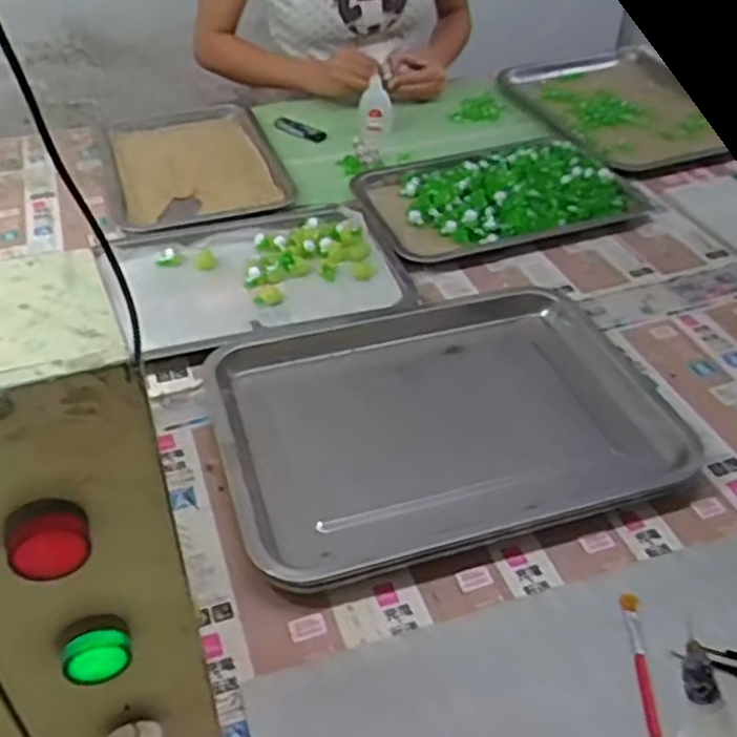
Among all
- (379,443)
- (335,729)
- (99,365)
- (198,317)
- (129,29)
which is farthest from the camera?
(129,29)

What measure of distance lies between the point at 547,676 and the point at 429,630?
3.00 inches

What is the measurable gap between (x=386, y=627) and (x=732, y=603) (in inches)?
8.83

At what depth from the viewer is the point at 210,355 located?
0.66 meters

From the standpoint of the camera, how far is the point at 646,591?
505 mm

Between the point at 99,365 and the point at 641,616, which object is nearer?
the point at 99,365

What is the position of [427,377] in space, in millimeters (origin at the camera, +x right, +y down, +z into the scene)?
(54, 8, 694)

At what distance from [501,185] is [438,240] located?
0.371 ft

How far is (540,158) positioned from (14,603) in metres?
0.81

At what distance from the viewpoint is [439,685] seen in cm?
46.1

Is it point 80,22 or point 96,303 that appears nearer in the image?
point 96,303

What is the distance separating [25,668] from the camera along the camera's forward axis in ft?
1.07

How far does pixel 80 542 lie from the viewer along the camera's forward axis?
10.91 inches

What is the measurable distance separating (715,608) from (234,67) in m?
0.97

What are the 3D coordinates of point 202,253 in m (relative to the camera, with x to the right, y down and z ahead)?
(-0.175, -0.121, 0.805)

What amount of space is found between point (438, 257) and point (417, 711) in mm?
507

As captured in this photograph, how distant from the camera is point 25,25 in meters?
1.87

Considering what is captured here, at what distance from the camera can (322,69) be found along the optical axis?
106.5 cm

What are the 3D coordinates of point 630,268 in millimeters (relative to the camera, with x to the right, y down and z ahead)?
(269, -103, 787)

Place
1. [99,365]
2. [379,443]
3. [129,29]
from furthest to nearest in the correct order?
[129,29]
[379,443]
[99,365]

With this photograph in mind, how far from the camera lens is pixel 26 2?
6.011ft

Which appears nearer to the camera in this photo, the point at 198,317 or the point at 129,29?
the point at 198,317

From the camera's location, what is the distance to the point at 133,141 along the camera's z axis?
1.00 m
